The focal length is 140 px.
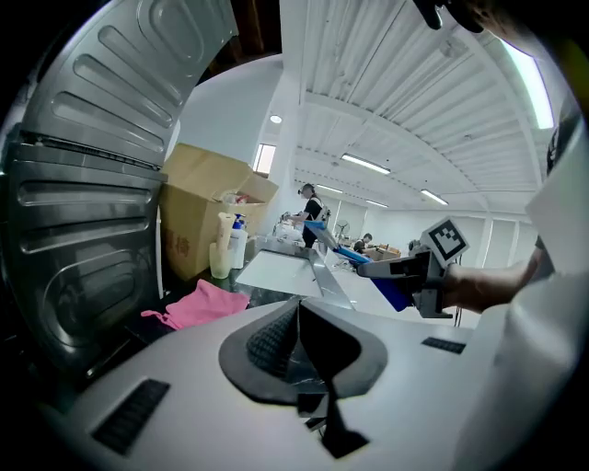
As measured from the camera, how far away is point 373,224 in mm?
4792

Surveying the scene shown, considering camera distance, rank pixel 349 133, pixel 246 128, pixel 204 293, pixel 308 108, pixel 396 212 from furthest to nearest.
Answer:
pixel 396 212 → pixel 349 133 → pixel 308 108 → pixel 246 128 → pixel 204 293

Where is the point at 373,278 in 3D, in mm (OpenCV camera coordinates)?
(136, 77, 215)

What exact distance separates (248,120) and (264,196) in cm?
79.7

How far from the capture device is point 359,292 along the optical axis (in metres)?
2.333

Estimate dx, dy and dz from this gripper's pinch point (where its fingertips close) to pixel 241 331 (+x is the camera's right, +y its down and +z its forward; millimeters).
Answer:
(-34, -5, -52)

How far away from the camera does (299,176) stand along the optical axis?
448.2cm

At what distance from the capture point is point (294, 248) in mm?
998

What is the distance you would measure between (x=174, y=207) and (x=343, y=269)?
3604mm

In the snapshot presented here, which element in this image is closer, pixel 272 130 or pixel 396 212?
pixel 272 130

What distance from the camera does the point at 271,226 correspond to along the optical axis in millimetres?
2020

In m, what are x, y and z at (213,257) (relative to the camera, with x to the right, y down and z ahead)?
(-0.238, 0.068, 0.370)

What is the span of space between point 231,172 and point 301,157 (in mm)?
3754

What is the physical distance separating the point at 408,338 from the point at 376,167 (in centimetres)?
343.3

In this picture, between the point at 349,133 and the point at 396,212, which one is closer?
the point at 349,133

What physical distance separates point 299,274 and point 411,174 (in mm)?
4180

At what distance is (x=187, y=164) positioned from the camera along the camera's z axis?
0.489 metres

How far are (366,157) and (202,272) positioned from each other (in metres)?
3.847

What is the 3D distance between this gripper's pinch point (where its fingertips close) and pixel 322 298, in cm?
34.6

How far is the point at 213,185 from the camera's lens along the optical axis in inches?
18.95

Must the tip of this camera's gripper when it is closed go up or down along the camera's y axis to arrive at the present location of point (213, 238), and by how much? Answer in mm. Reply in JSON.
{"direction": "up", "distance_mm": 34}

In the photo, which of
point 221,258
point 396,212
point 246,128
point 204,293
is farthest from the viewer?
point 396,212

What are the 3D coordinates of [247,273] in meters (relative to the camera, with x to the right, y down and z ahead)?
(-0.174, 0.147, 0.486)

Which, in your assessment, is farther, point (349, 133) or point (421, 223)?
point (421, 223)

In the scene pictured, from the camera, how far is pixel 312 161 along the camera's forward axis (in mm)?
3786

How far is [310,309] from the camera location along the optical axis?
8.8 cm

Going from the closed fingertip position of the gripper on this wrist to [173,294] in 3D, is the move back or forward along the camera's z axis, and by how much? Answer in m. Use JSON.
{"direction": "forward", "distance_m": 0.140}
